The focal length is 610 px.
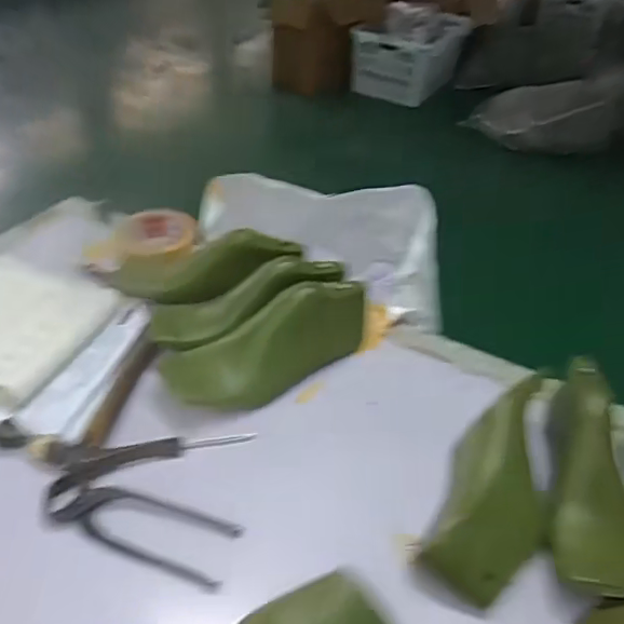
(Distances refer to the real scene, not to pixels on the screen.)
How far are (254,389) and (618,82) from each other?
240.7 centimetres

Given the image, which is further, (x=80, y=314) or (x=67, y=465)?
(x=80, y=314)

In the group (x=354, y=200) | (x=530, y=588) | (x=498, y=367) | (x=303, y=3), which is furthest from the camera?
(x=303, y=3)

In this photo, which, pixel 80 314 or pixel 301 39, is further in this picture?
pixel 301 39

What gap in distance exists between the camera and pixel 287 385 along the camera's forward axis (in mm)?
646

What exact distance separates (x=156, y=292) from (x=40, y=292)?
0.136 m

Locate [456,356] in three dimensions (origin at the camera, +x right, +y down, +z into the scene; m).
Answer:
(0.170, 0.053, 0.722)

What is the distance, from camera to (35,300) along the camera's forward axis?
2.348 ft

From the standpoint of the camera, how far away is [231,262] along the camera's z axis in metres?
0.722

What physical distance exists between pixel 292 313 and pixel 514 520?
11.24 inches

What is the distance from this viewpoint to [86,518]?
532mm

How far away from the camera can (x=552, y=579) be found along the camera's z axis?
20.38 inches

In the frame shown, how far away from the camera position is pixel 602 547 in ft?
1.668

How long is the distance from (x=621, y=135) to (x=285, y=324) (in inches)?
96.65

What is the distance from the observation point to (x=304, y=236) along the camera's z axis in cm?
94.2

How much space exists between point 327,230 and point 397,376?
345mm

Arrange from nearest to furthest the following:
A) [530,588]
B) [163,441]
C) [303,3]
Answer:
[530,588]
[163,441]
[303,3]

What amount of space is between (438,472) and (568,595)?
17.0cm

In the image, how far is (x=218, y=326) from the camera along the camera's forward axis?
67.7 cm

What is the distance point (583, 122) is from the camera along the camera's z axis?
2.620 metres

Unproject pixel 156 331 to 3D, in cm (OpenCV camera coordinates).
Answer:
(-17.2, 2.2, 67.5)

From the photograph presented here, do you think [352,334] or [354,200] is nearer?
[352,334]

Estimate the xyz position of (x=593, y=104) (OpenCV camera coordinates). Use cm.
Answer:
(118.1, -87.3, 257.3)
